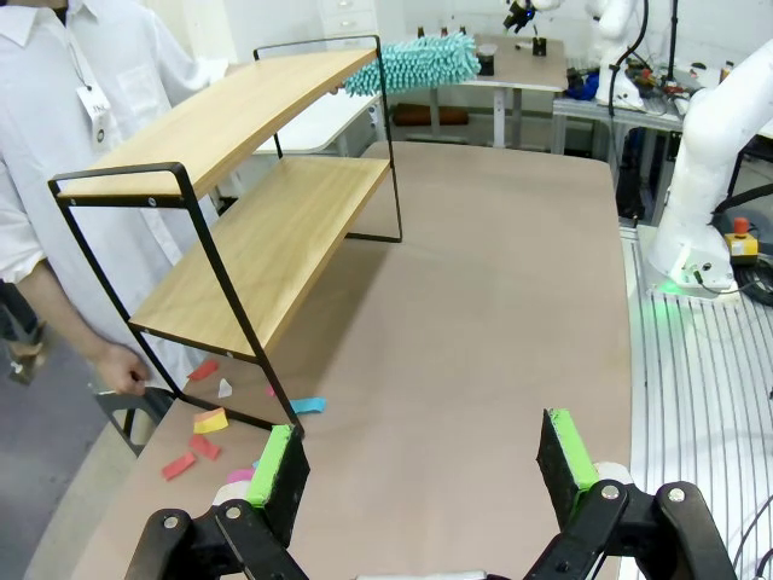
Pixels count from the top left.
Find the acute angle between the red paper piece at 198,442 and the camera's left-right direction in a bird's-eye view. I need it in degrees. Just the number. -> 27
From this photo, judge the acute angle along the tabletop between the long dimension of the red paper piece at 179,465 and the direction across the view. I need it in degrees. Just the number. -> 39
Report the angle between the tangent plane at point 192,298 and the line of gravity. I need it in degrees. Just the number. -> 89
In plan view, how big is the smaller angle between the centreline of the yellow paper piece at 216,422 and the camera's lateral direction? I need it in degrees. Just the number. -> 21
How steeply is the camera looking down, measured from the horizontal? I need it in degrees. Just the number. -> 42
